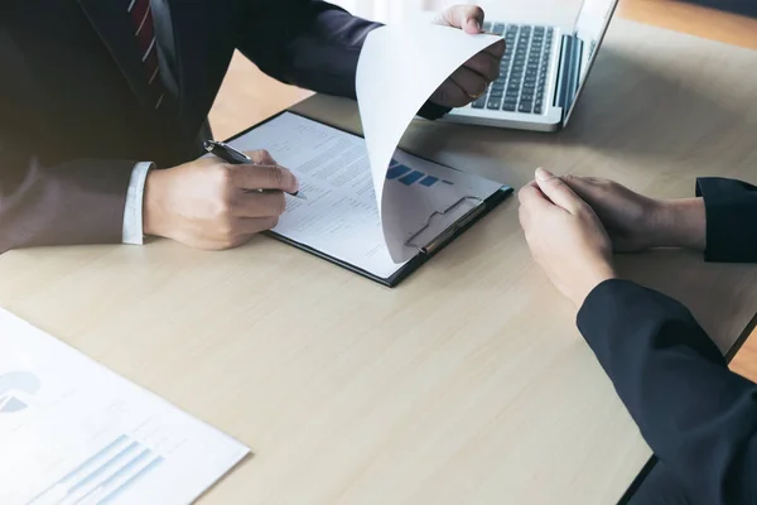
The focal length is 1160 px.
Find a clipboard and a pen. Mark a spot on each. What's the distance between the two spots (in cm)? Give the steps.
Clipboard: pixel (413, 240), depth ~ 106.0 cm
Pen: pixel (235, 157), depth ~ 109.8 cm
Gap in the image plane ~ 18.6 cm
Depth gap = 109.8 - 106.0 = 3.8 cm
Distance = sqrt(gap in the image plane**2 + depth gap**2) = sqrt(18.6**2 + 3.8**2) = 19.0 cm
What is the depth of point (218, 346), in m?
0.960
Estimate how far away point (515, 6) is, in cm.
149.3
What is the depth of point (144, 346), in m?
0.962
